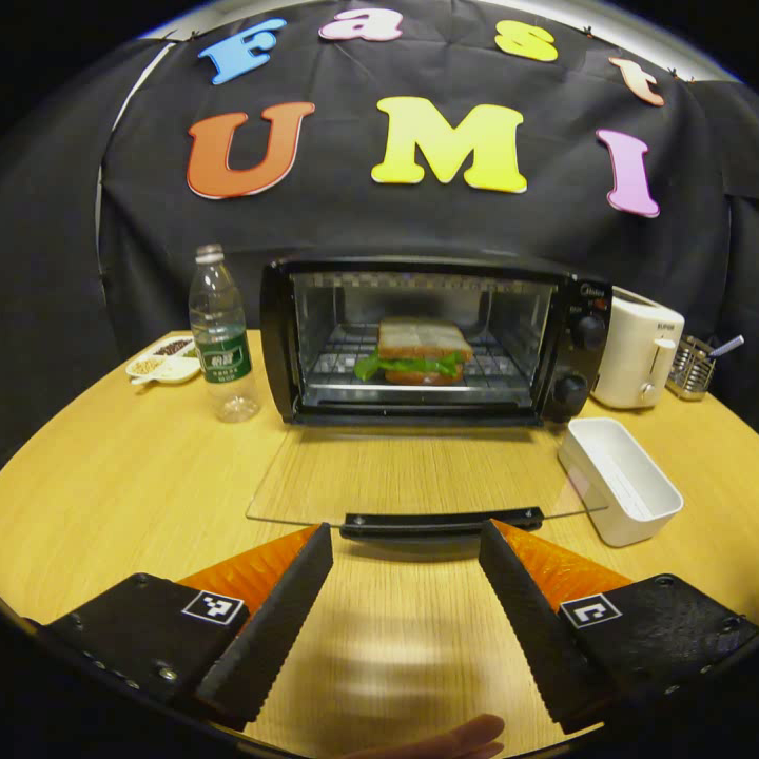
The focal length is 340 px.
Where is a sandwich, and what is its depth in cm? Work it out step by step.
Location: (421, 354)
Edges: (375, 351), (472, 351)
Size in the image = 472 - 375 = 97 px
Real size ≈ 9.9 cm
Depth = focal length · real size / size in the image = 340 · 9.9 / 97 = 34.7 cm
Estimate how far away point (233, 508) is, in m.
0.23
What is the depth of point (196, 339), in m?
0.29
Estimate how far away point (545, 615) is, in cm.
6.7
